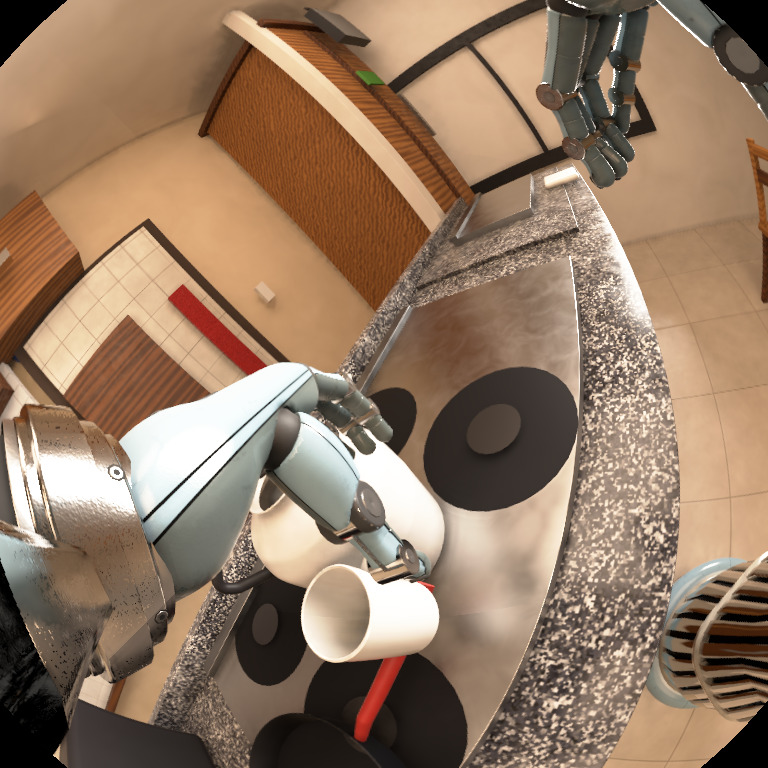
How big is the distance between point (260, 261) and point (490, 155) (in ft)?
6.25

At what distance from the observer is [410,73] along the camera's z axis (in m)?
1.35

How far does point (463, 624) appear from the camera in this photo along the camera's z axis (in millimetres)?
256

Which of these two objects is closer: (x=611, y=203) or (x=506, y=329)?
(x=506, y=329)

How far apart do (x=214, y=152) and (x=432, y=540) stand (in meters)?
2.69

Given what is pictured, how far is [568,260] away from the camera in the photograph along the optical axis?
57.4 cm

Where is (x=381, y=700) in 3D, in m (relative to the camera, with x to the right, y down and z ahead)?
(-0.003, 0.324, 0.184)

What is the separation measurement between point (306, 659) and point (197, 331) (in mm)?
1584

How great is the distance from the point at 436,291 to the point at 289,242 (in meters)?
1.52

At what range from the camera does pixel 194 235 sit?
1491 mm

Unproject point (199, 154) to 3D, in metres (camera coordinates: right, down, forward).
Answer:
(-1.377, -1.712, 1.469)

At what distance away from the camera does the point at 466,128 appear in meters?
1.63

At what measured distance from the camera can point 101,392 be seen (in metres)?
0.98

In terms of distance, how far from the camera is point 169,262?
1295 mm

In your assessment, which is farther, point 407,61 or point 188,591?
point 407,61

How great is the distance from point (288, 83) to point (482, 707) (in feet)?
7.84

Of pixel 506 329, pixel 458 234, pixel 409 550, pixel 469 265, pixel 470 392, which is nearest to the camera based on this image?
pixel 409 550

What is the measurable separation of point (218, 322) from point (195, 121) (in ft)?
6.17

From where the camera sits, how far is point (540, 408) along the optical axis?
0.40m

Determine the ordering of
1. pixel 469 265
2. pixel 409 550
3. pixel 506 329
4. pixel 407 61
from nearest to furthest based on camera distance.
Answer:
pixel 409 550 < pixel 506 329 < pixel 469 265 < pixel 407 61

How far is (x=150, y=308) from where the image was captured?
121.9cm

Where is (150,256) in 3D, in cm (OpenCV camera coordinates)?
(-130.4, -71.2, 121.1)
